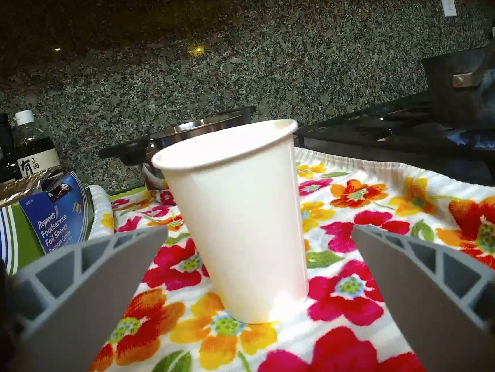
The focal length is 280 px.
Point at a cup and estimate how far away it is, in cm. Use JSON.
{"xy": [231, 179], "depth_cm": 13.0}
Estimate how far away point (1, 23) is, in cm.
46.7
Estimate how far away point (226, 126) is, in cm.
39.7
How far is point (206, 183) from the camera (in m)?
0.131
